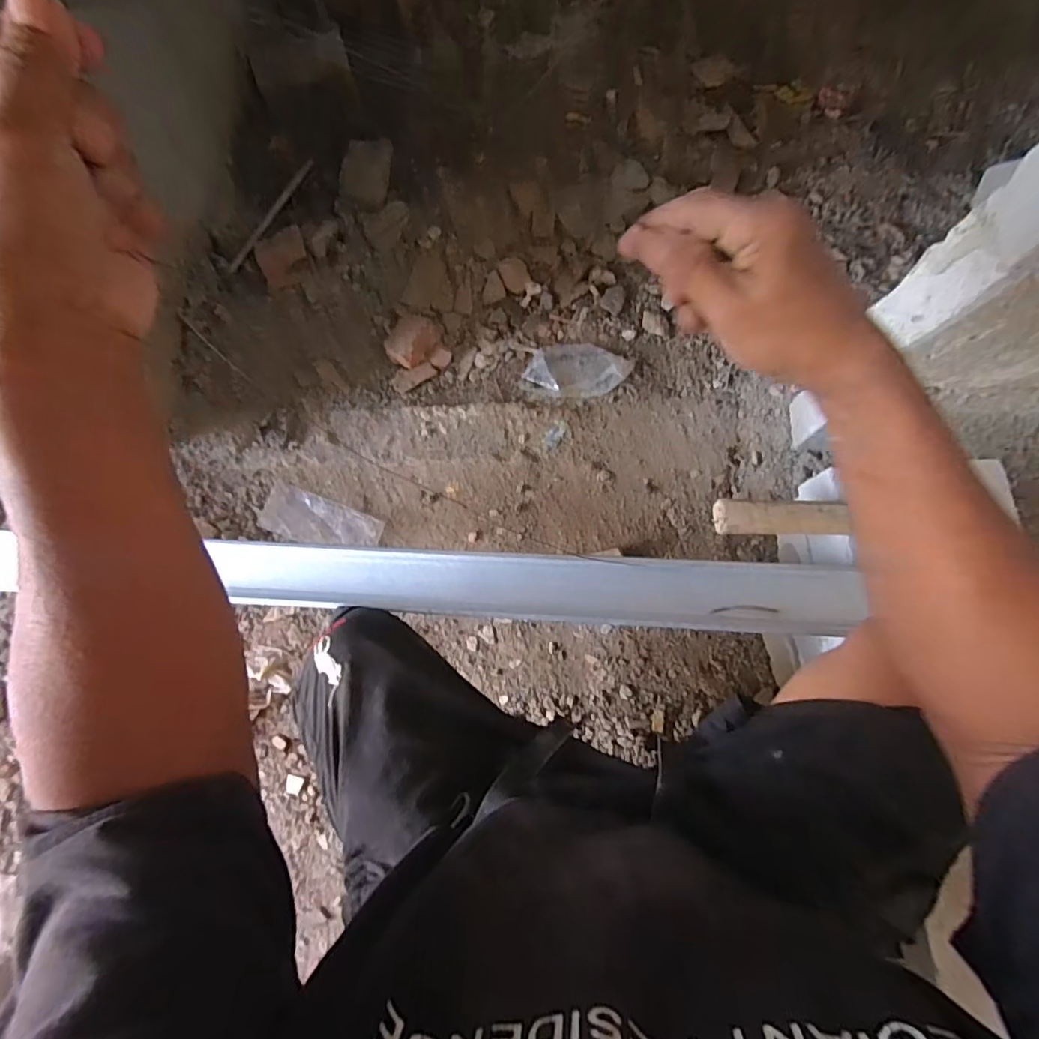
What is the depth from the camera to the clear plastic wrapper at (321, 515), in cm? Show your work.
Edge pixels: (264, 503), (379, 546)
Physical size parallel to the image plane ≈ 19.5 cm
Size in the image = sqrt((379 - 264)^2 + (546 - 503)^2) = 123 px
Focal length ≈ 530 px
Distance = focal length * physical size / size in the image = 530 * 19.5 / 123 = 84.0 cm
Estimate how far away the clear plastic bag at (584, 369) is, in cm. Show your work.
Edge pixels: (523, 372), (632, 371)
Physical size parallel to the image plane ≈ 18.4 cm
Size in the image = sqrt((632 - 523)^2 + (372 - 371)^2) = 109 px
Distance = focal length * physical size / size in the image = 530 * 18.4 / 109 = 89.5 cm
